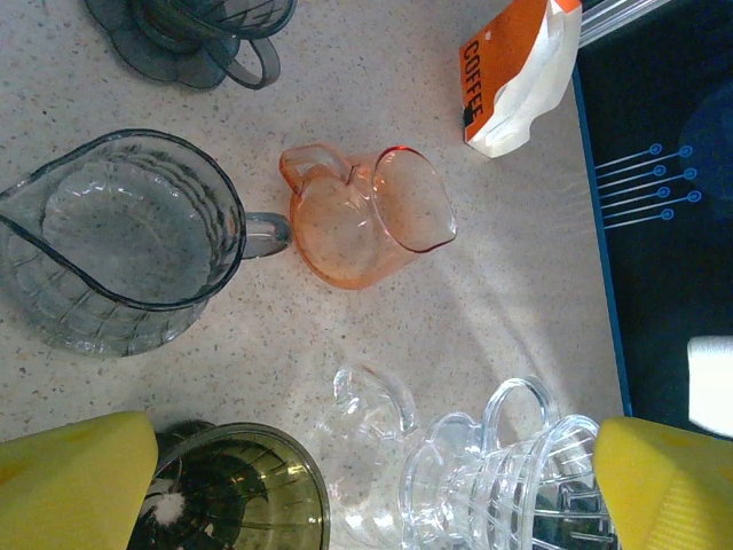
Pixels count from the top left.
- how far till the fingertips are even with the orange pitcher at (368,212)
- roughly 20.4 centimeters
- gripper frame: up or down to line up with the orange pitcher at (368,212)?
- down
